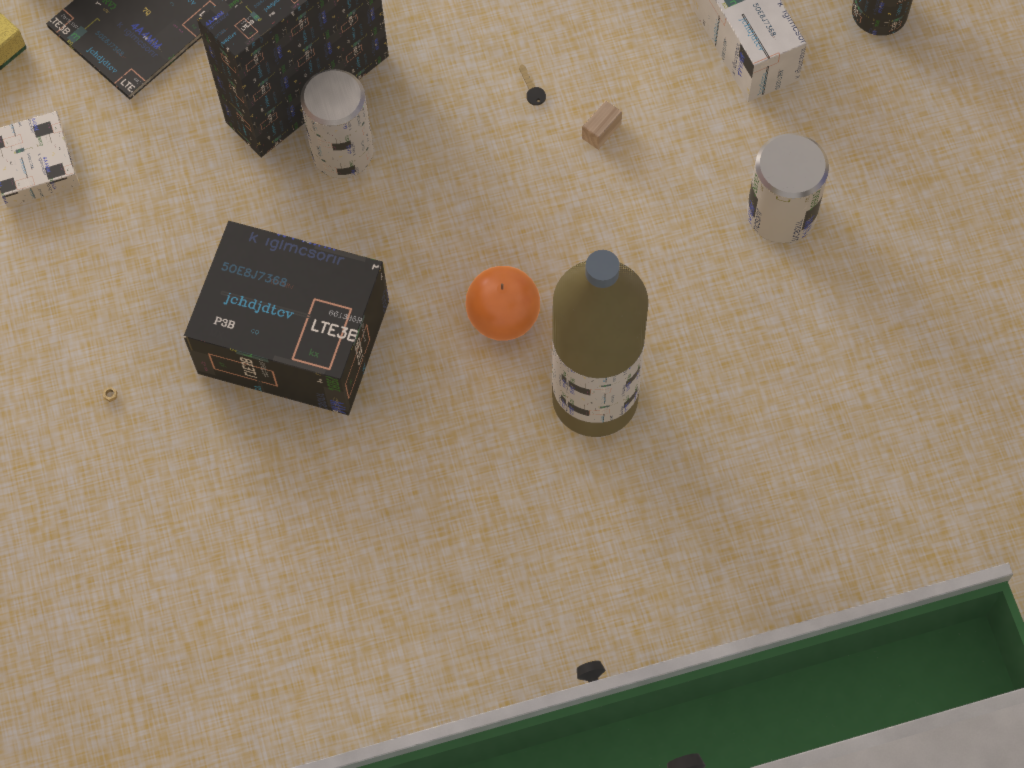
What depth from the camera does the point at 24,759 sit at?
2.054 meters

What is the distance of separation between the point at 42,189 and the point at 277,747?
2.141 ft

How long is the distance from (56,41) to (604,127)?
61.3cm

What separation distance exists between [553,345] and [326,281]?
0.250m

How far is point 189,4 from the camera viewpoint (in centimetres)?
236.1

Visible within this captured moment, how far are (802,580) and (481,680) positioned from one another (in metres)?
0.330

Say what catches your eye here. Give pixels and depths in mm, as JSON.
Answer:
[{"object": "bottle", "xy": [598, 345], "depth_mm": 1956}, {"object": "box", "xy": [284, 57], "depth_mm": 2178}]

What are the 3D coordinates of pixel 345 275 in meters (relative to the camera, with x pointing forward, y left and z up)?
(2.136, 0.166, 0.108)

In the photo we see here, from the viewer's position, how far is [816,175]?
7.076 feet

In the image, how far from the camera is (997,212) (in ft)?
7.417

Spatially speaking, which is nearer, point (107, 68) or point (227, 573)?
point (227, 573)

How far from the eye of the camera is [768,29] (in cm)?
226.0

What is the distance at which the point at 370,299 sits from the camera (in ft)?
6.998

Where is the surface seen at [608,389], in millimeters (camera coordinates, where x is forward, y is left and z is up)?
(2056, -92, -5)

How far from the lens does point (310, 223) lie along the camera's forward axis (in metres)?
2.268

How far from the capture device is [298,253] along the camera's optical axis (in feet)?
7.042
